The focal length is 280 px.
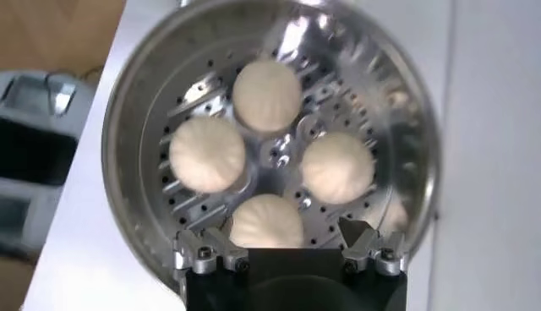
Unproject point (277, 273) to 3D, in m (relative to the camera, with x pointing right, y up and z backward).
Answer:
(0.002, -0.060, -0.143)

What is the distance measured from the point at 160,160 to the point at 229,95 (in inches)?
3.99

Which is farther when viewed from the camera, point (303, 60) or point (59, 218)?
point (59, 218)

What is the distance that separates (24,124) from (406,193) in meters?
1.00

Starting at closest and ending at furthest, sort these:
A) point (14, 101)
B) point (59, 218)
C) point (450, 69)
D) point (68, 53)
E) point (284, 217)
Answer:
point (284, 217) → point (59, 218) → point (450, 69) → point (14, 101) → point (68, 53)

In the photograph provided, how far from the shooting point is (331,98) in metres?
0.32

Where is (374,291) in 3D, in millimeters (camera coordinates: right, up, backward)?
(49, -65, -133)

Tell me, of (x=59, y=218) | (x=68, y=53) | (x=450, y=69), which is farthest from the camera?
(x=68, y=53)

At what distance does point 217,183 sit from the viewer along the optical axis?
0.26 meters

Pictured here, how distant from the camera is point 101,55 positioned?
1169mm

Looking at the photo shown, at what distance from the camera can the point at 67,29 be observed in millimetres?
1168

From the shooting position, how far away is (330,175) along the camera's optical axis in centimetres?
26.9

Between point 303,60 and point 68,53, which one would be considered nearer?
point 303,60

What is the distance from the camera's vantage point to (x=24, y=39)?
1137mm

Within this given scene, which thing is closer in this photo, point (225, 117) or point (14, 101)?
point (225, 117)

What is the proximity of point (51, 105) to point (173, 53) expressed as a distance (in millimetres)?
876

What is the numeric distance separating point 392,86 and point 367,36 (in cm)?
5.7

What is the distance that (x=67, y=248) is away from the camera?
39.2 centimetres

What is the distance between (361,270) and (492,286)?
481mm

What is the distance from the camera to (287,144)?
310 millimetres

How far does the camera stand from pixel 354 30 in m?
0.28

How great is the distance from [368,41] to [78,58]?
1303 mm

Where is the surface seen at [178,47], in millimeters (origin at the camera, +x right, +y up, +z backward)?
(-94, 108, -274)
